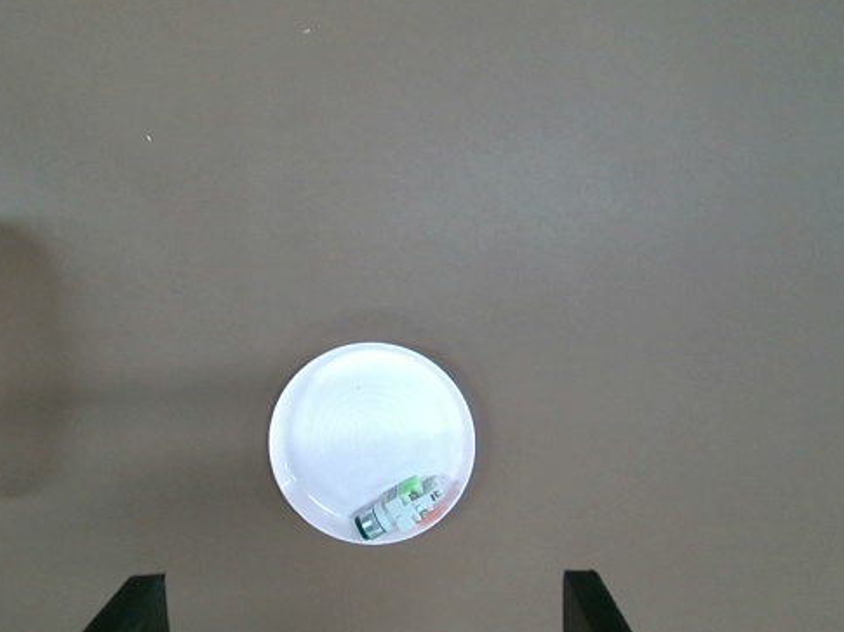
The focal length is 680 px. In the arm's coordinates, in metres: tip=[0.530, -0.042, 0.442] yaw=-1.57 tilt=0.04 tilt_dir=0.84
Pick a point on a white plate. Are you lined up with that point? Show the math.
White plate: at (368, 416)
Going straight down, the gripper lands at: (406, 363)
Offset right in the image ≈ -0.036 m
Offset up in the image ≈ -0.050 m
Image right, in the arm's axes = (cos(yaw), sin(yaw)) = (cos(-1.57), sin(-1.57)) = (0.001, -1.000)
Image up, in the arm's axes = (-sin(yaw), cos(yaw)) = (1.000, 0.001)
Move = offset right · image right + offset up · image up = -0.036 · (0.001, -1.000) + (-0.050) · (1.000, 0.001) = (-0.050, 0.036) m
Goal = tip + move = (0.530, -0.042) + (-0.050, 0.036) = (0.480, -0.006) m
Length of the move = √((-0.050)² + 0.036²) = 0.062 m
Lined up (within 0.02 m)? 0.062 ≥ 0.02, so no
